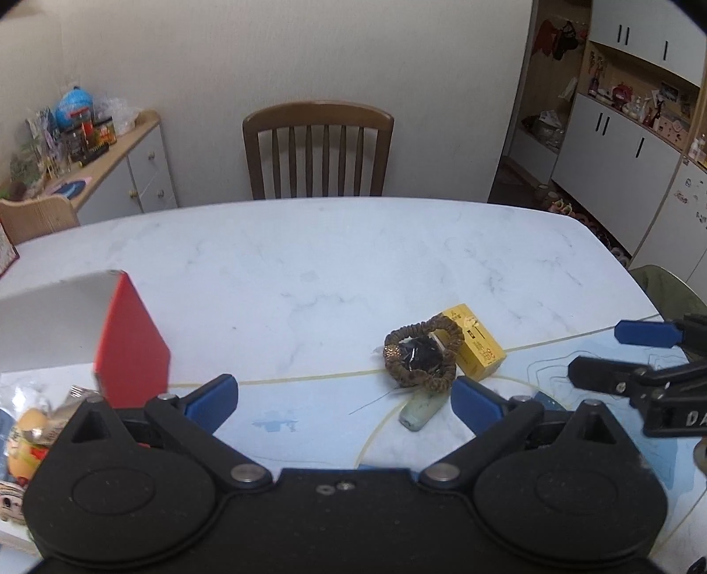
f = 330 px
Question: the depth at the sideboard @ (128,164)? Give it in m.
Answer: About 0.649 metres from the camera.

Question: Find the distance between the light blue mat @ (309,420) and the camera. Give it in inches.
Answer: Roughly 10.0 inches from the viewpoint.

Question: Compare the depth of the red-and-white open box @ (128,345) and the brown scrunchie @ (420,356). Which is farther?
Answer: Looks like the brown scrunchie.

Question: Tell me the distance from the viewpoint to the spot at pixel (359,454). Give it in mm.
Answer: The camera is 236 millimetres from the spot at pixel (359,454).

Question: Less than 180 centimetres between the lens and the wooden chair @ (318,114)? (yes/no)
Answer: yes

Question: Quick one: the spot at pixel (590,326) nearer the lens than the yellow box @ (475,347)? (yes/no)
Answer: no

